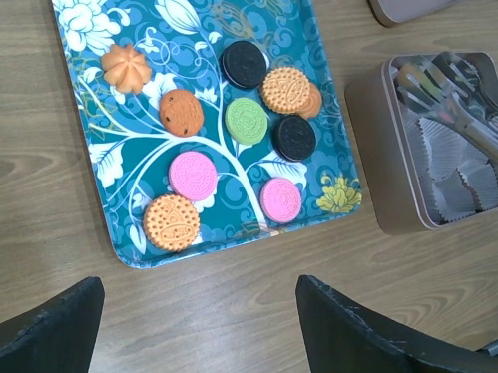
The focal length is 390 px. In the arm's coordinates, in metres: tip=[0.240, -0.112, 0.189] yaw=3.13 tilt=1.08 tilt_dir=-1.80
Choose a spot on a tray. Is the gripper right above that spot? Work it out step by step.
Tray: at (324, 117)
Where the gripper would land: (118, 293)
Gap right in the picture ~ 0.215 m
Gap up in the picture ~ 0.189 m
Picture right, in the arm's axes = (cos(yaw), sin(yaw)) = (cos(3.13), sin(3.13)) = (-1.000, 0.012)
Picture up, in the arm's axes = (-sin(yaw), cos(yaw)) = (-0.012, -1.000)
Move = gap right * picture right + gap up * picture up = 0.215 * (-1.000, 0.012) + 0.189 * (-0.012, -1.000) = (-0.217, -0.186) m
Goal = tip + move = (0.240, -0.112) + (-0.217, -0.186) = (0.023, -0.298) m
Length of the move = sqrt((-0.217)**2 + (-0.186)**2) = 0.286 m
Lined up (within 0.02 m)? 0.286 >= 0.02, so no
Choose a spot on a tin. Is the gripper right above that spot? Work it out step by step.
Tin: at (383, 146)
Where the gripper would land: (118, 293)
Gap right in the picture ~ 0.267 m
Gap up in the picture ~ 0.153 m
Picture right, in the arm's axes = (cos(yaw), sin(yaw)) = (cos(3.13), sin(3.13)) = (-1.000, 0.012)
Picture up, in the arm's axes = (-sin(yaw), cos(yaw)) = (-0.012, -1.000)
Move = gap right * picture right + gap up * picture up = 0.267 * (-1.000, 0.012) + 0.153 * (-0.012, -1.000) = (-0.269, -0.150) m
Goal = tip + move = (0.240, -0.112) + (-0.269, -0.150) = (-0.029, -0.262) m
Length of the move = sqrt((-0.269)**2 + (-0.150)**2) = 0.308 m
Lined up (within 0.02 m)? 0.308 >= 0.02, so no
